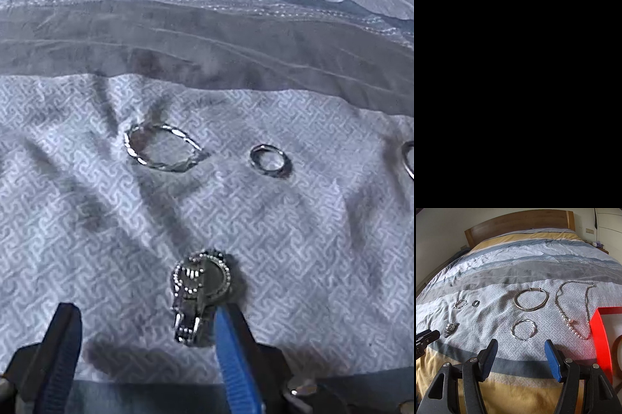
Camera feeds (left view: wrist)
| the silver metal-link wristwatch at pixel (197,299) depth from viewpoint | 149 millimeters |
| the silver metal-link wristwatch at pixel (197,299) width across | 23 millimeters |
